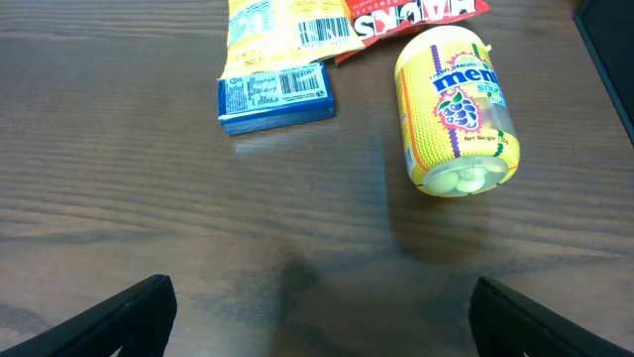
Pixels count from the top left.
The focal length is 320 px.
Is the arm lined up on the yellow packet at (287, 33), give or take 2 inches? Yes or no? No
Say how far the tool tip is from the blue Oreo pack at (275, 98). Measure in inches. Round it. 6 inches
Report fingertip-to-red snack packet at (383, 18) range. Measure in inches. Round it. 9 inches
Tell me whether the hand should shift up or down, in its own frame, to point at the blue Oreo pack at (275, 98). Up
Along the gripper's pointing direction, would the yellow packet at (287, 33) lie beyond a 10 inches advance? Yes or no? No
